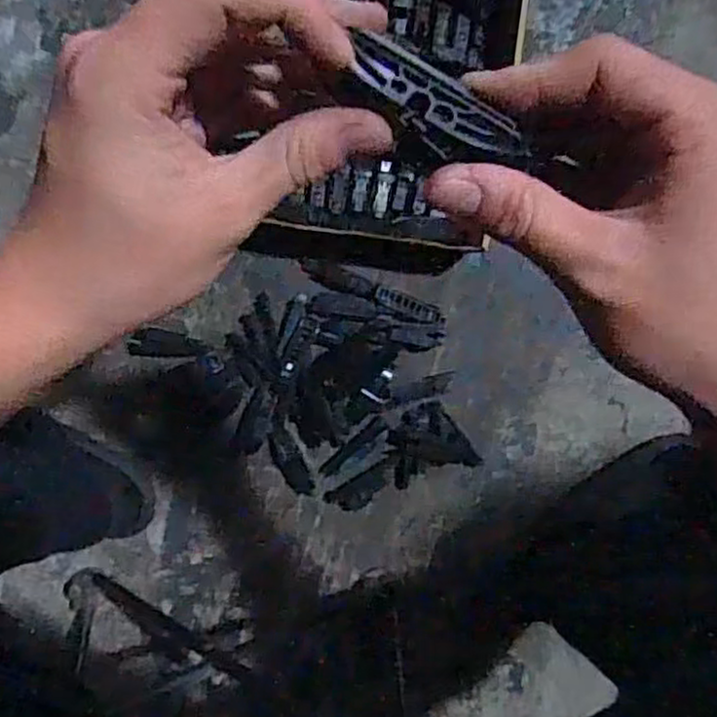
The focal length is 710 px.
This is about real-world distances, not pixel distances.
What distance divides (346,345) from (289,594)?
279 mm

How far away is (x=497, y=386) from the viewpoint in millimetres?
764

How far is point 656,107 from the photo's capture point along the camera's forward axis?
0.201 meters

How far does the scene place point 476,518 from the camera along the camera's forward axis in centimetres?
78.4

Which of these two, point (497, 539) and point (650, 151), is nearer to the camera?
point (650, 151)

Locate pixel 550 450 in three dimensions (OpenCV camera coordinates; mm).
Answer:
(209, 100, 776)

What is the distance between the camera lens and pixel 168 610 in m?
0.769

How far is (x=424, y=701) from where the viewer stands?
0.802 meters

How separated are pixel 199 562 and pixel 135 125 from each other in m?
0.652

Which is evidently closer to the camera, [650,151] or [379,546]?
[650,151]

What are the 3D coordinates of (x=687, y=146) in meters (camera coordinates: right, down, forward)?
(0.091, -0.059, 0.198)

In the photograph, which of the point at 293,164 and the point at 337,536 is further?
the point at 337,536

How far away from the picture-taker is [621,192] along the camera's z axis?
21.3 cm

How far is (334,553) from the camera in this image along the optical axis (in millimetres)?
780

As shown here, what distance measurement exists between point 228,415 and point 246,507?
0.336ft

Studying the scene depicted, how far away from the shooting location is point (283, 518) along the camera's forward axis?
0.769m

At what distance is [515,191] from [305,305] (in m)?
0.525

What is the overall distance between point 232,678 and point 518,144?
71.0 cm

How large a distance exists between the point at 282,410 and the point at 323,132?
54.8cm

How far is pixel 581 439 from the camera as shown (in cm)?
77.3

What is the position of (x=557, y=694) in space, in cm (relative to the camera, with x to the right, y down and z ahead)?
(22.2, 37.5, 79.7)
